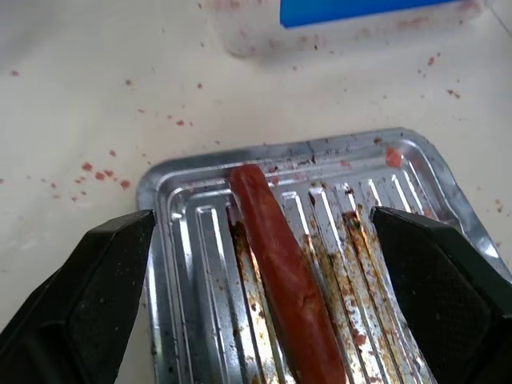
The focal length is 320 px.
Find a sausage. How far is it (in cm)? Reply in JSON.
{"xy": [294, 294], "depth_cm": 10.5}
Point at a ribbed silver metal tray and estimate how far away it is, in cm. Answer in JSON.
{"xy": [212, 328], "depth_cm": 11.2}
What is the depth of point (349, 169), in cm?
14.7
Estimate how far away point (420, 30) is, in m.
0.201
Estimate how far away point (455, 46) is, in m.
0.198
